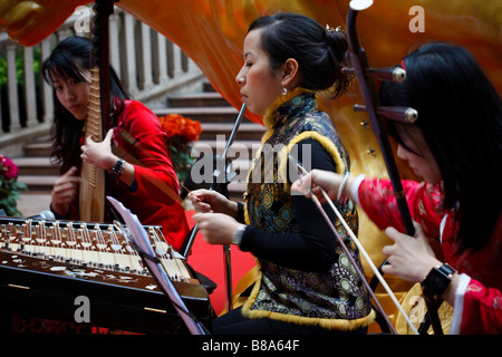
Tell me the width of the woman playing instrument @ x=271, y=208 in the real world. about 1.2 ft
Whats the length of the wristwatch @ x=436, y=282 about 0.2 ft
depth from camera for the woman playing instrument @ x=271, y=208 about 6.4 ft
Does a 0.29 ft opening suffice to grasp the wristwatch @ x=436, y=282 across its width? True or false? true
